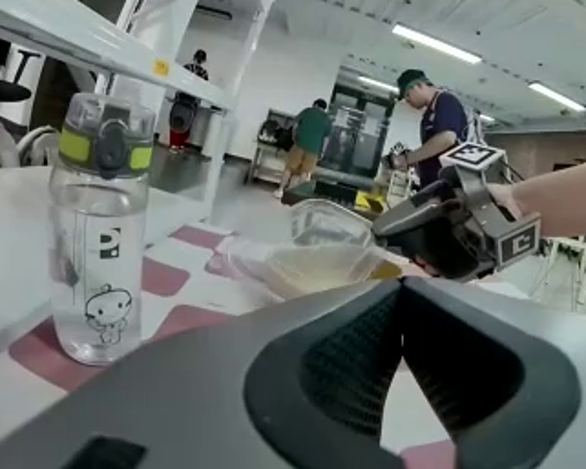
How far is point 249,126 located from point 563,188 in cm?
470.9

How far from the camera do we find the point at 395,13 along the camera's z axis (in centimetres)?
259.0

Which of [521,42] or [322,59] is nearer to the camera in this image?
[521,42]

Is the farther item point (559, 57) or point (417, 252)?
point (559, 57)

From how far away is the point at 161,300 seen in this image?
0.297 m

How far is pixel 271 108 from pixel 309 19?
156.1 centimetres

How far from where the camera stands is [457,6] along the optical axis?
191.4 centimetres

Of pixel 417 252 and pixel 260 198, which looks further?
pixel 260 198

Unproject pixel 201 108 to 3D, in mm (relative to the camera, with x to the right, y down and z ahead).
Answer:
(-1564, -1890, 4308)

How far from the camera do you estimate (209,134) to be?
4193 mm

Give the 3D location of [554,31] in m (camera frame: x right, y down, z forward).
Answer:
(2.664, -2.059, 1.474)

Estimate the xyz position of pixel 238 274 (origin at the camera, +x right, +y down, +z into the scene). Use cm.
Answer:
(-6.9, 5.1, 38.1)

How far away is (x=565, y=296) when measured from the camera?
1958 millimetres

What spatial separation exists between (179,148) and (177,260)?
436.3 cm

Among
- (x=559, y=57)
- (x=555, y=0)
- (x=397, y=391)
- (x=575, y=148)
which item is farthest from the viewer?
(x=575, y=148)

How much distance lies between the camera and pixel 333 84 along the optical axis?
4096 millimetres

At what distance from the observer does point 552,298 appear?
1952 mm

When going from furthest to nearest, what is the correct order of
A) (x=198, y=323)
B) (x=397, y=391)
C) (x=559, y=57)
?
(x=559, y=57) → (x=198, y=323) → (x=397, y=391)

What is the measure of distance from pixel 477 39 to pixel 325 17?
88.86 inches

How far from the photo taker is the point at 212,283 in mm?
349

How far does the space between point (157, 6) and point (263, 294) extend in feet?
4.189

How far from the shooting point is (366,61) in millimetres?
3895

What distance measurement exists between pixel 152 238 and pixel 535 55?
420.8cm
